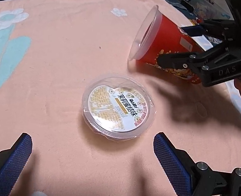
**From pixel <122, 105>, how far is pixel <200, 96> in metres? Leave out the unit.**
0.157

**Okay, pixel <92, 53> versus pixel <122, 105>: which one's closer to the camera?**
pixel <122, 105>

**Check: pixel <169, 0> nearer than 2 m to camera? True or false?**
True

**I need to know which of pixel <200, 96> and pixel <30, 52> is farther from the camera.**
pixel <200, 96>

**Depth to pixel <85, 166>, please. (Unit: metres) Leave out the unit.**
0.137

